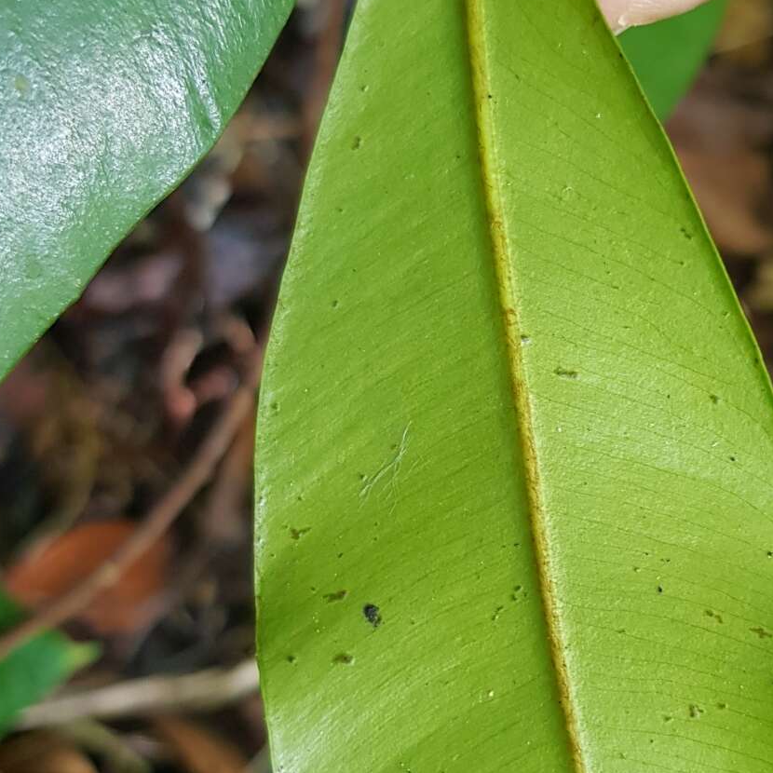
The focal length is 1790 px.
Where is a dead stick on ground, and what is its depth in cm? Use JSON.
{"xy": [146, 696], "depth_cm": 29.0}
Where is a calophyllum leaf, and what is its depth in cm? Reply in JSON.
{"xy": [543, 583], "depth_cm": 15.3}
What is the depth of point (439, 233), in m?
0.156
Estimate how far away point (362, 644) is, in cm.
15.4
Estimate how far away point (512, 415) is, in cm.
15.4
